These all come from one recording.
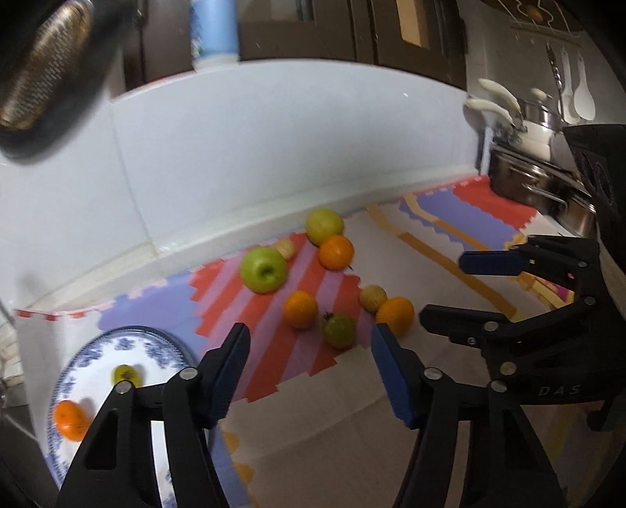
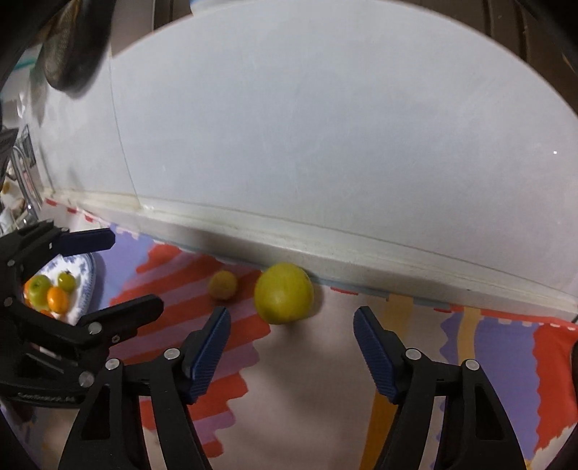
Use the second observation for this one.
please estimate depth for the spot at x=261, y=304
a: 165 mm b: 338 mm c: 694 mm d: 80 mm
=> a: 165 mm
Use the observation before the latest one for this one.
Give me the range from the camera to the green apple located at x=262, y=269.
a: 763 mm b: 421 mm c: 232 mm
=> c: 232 mm
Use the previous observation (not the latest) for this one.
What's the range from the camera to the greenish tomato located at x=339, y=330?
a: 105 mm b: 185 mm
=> b: 185 mm
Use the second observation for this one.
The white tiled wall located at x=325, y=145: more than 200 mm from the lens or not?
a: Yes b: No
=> b: No
